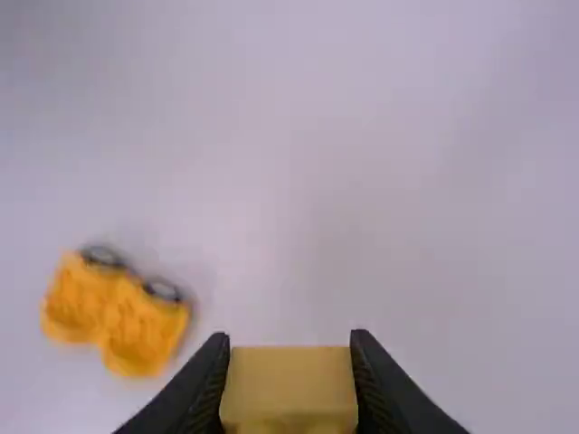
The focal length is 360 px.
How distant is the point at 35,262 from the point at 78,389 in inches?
3.95

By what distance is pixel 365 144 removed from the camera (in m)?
0.250

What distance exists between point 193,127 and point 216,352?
21.2 cm

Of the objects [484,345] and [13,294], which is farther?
[13,294]

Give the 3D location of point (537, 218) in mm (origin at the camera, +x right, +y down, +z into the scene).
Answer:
(170, -2, 241)

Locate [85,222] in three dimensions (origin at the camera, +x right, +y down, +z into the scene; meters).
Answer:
(-0.153, 0.001, 0.263)

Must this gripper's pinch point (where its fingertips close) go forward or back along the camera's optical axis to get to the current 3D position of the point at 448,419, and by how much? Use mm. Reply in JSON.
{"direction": "back", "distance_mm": 40}

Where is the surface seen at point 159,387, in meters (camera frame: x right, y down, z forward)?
(-0.096, 0.122, 0.257)

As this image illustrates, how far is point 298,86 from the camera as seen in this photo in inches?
10.00

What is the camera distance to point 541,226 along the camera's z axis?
24.1 centimetres

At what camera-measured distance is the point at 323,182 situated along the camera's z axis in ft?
0.825

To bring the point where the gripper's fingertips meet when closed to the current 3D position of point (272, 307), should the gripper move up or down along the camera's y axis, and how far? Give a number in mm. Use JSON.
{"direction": "down", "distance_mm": 27}

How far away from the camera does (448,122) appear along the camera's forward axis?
0.247 meters

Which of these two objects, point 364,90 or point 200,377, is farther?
point 364,90

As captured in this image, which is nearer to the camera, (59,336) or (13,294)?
(59,336)

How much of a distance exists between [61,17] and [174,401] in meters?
0.318

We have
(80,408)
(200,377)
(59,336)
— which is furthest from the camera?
(80,408)

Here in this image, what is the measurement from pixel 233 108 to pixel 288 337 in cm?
16.9

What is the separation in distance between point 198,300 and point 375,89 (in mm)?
197

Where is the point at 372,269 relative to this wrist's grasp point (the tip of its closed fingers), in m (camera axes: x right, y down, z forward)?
(0.056, -0.001, 0.153)

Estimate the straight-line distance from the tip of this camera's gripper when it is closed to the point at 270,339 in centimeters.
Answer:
16.5

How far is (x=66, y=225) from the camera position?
26.4 cm

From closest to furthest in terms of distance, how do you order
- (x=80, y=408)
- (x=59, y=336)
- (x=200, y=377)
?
(x=200, y=377) → (x=59, y=336) → (x=80, y=408)

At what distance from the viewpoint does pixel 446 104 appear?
0.247m

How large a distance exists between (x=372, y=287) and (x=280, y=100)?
14.7 centimetres

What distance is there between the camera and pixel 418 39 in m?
0.249

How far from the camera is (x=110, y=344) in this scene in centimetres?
23.5
